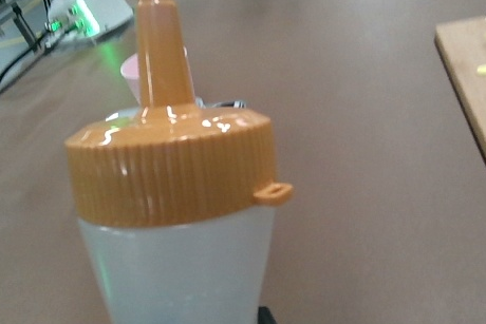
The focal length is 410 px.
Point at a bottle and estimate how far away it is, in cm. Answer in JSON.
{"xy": [176, 190], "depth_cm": 9.9}
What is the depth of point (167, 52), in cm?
11.0
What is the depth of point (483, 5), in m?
0.589
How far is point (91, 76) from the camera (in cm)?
80.0
